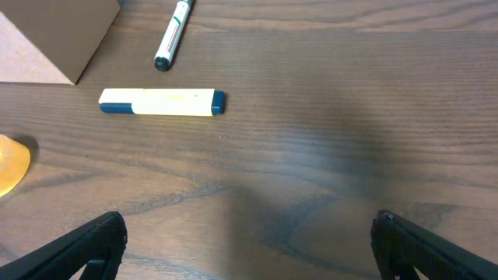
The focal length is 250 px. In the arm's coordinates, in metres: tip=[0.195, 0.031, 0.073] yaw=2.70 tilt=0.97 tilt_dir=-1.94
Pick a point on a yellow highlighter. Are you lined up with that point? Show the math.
Yellow highlighter: at (142, 101)
Where the gripper would land if it went straight down: (260, 256)
Gap right in the image ~ -0.103 m
Gap up in the image ~ 0.126 m
Image right, in the arm's axes = (cos(yaw), sin(yaw)) = (cos(2.70), sin(2.70)) = (-0.904, 0.427)
Image up, in the arm's axes = (-sin(yaw), cos(yaw)) = (-0.427, -0.904)
Move = gap right * image right + gap up * image up = -0.103 * (-0.904, 0.427) + 0.126 * (-0.427, -0.904) = (0.039, -0.158) m
Goal = tip + move = (0.195, 0.031) + (0.039, -0.158) = (0.234, -0.127) m
Length of the move = sqrt(0.039**2 + (-0.158)**2) = 0.163 m
Lined up (within 0.02 m)? 0.163 >= 0.02, so no
